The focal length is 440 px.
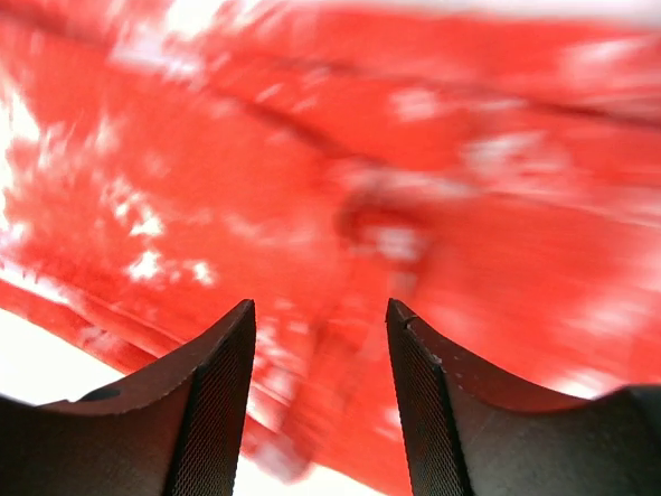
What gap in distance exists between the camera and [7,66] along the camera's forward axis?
259 millimetres

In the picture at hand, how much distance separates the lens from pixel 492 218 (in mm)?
206

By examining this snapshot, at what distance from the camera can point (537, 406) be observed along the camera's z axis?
6.3cm

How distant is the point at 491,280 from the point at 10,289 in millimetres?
308

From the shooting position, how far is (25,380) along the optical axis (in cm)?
31.3

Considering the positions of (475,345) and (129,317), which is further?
(129,317)

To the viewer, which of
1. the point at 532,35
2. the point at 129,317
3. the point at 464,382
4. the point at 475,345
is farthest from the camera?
the point at 129,317

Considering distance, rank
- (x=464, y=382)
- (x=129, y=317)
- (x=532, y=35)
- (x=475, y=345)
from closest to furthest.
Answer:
(x=464, y=382), (x=532, y=35), (x=475, y=345), (x=129, y=317)

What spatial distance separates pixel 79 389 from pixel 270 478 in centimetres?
14.7

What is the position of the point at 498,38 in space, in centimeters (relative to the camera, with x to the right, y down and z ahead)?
(7.4, -9.2, 19.3)

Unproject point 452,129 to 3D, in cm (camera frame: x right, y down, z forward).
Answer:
(5.7, -5.5, 20.4)

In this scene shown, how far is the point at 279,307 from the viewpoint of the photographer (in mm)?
240

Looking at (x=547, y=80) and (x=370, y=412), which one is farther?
(x=370, y=412)

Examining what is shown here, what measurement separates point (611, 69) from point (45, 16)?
0.293m

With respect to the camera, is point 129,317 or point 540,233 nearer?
point 540,233

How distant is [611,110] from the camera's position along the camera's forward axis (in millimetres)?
188

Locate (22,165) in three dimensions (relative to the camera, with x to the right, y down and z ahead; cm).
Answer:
(-19.2, -5.2, 26.7)

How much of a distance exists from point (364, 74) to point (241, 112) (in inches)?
2.57

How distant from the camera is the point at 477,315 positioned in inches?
8.53

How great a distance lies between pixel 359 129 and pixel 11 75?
217mm

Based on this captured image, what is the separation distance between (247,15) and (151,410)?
0.208m

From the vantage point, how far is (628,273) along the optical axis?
0.651 ft

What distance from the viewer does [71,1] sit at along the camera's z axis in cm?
23.8
